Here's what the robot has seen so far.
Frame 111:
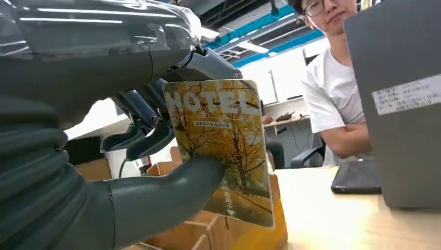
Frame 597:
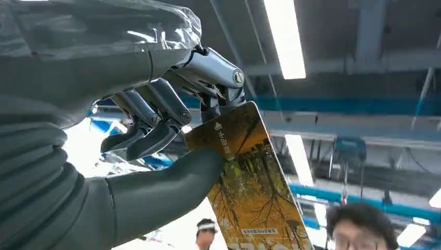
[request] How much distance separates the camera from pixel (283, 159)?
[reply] Close to 3.522 m.
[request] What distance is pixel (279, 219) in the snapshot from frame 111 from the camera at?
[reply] Roughly 0.258 m from the viewpoint.
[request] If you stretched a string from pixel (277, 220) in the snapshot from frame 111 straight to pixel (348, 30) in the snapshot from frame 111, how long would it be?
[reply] Straight line: 0.232 m.
